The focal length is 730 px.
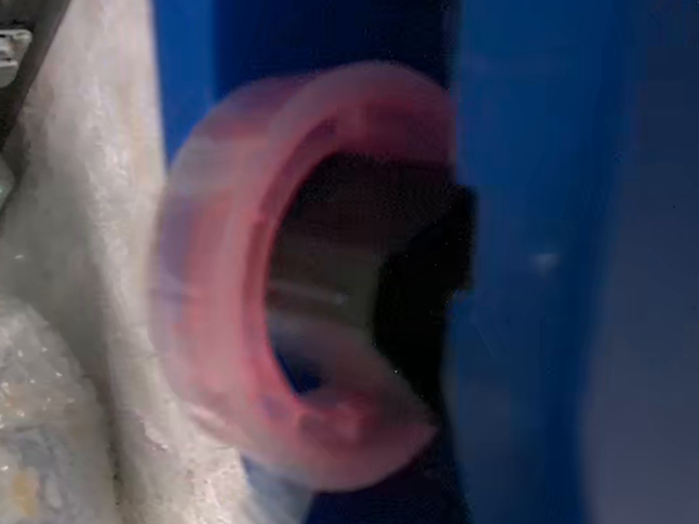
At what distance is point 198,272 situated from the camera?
0.217 ft

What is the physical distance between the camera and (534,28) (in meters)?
0.06

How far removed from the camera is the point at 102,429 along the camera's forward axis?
245mm

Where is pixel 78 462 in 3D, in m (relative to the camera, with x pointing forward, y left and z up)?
(0.229, 0.091, -0.063)

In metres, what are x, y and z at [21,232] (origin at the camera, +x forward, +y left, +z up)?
(0.279, 0.135, 0.012)

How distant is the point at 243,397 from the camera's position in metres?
0.07

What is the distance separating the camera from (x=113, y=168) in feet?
0.73

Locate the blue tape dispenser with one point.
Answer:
(642,230)

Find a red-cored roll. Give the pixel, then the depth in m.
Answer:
(307,273), 0.066 m

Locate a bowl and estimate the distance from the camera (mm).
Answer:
[37,468], 212 mm

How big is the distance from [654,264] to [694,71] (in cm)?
1.2

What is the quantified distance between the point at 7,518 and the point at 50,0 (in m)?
0.15

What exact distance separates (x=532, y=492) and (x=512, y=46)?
0.105 feet

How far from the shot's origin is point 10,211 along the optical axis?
11.24 inches

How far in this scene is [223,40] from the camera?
77 millimetres

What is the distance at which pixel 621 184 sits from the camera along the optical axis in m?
0.06
